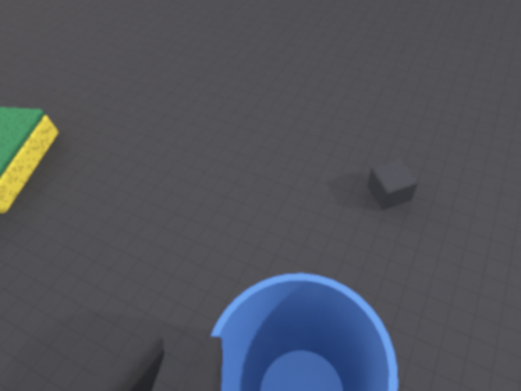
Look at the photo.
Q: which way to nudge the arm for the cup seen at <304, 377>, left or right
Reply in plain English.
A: To line up with the cup seen at <304, 377>, the gripper must shift right.
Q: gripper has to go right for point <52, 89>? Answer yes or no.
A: No.
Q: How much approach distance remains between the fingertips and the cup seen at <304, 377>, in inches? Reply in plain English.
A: The cup seen at <304, 377> lies ahead of the gripper tips, along the gripper axis, by 2.6 in.
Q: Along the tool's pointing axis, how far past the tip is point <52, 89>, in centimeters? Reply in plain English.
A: Measured along the approach axis, the fingertips are short of point <52, 89> by 27.4 cm.
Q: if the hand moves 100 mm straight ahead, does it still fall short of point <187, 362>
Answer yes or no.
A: No.
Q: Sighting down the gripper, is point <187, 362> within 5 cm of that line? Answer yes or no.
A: No.
